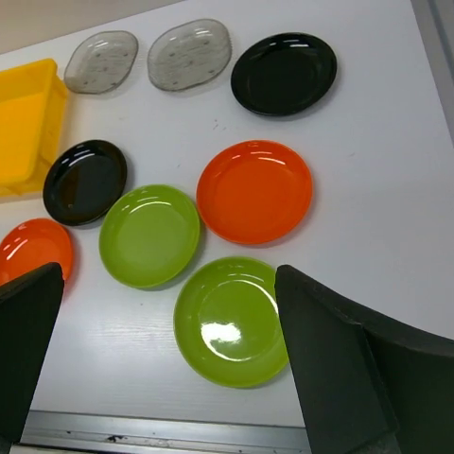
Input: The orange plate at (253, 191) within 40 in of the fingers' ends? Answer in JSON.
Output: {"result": true}
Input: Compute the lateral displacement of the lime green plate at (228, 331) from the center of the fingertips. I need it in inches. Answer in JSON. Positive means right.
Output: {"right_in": 2.4}
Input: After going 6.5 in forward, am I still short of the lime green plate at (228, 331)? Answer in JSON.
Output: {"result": false}
